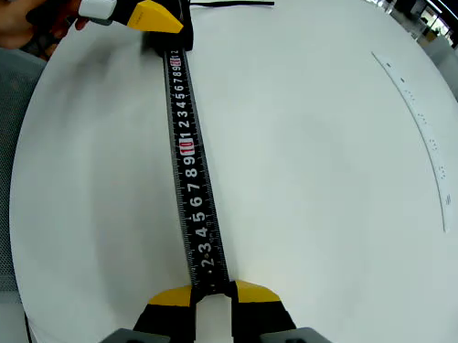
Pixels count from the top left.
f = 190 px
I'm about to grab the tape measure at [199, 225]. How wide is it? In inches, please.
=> About 0.9 in
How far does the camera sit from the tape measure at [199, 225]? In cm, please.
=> About 11.5 cm
